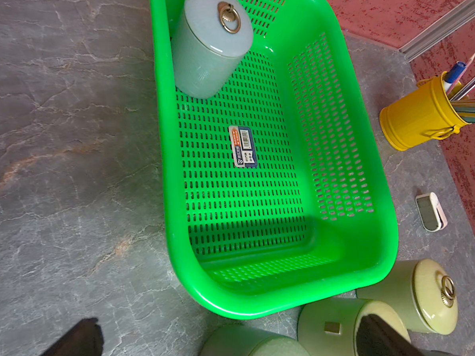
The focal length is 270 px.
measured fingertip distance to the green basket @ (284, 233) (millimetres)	263
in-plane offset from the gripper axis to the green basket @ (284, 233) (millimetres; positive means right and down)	72, 129
